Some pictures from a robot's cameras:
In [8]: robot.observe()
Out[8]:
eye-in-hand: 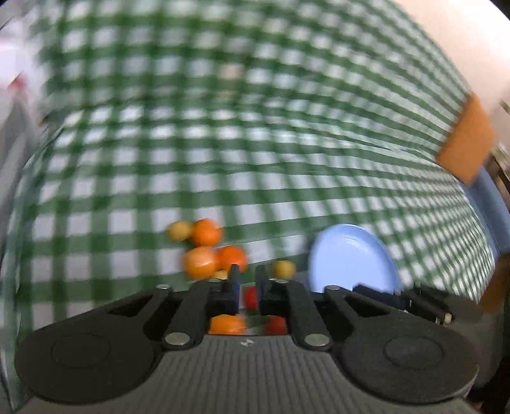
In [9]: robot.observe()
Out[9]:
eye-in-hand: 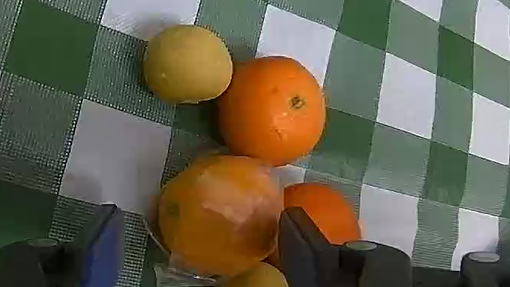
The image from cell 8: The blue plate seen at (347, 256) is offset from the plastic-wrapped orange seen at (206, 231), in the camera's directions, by 22 centimeters right, 5 centimeters down and 7 centimeters forward.
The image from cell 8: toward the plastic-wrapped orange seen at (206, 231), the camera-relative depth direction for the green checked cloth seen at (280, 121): closer
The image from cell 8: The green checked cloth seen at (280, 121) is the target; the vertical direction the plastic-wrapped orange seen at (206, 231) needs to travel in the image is up.
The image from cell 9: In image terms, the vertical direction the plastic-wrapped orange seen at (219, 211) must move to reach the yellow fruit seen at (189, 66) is up.
